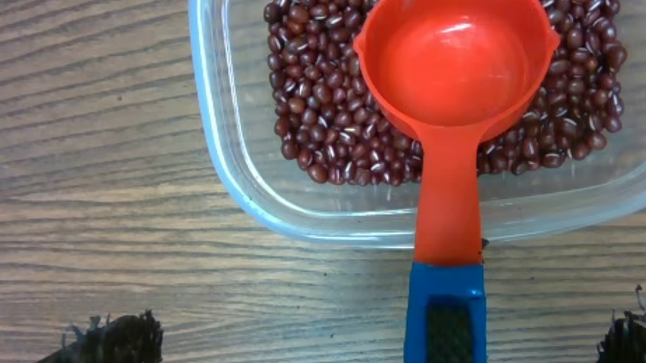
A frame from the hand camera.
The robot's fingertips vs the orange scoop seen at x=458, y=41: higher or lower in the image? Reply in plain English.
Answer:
In the image, the robot's fingertips appear lower than the orange scoop seen at x=458, y=41.
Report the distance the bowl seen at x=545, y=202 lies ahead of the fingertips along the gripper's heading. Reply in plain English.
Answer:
The forward distance from the fingertips along the tool axis to the bowl seen at x=545, y=202 is 5.5cm.
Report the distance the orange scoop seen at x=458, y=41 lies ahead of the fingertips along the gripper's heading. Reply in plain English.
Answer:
The forward distance from the fingertips along the tool axis to the orange scoop seen at x=458, y=41 is 10.1cm.
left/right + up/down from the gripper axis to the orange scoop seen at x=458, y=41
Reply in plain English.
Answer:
In the tool frame, pointing the fingers straight at the orange scoop seen at x=458, y=41 calls for a shift of 2.7cm to the right and 4.6cm up.
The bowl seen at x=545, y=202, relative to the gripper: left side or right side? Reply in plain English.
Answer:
For alignment with the bowl seen at x=545, y=202, the direction of travel is right.
